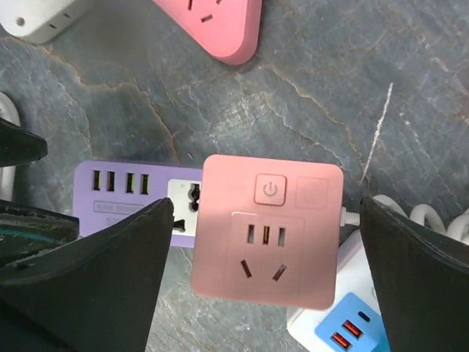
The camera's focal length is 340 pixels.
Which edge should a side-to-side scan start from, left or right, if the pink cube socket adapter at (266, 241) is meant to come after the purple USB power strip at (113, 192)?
Left.
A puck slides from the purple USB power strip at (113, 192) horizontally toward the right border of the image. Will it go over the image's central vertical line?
Yes.
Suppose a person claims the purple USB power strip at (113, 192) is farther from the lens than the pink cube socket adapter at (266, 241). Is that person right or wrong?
Right.
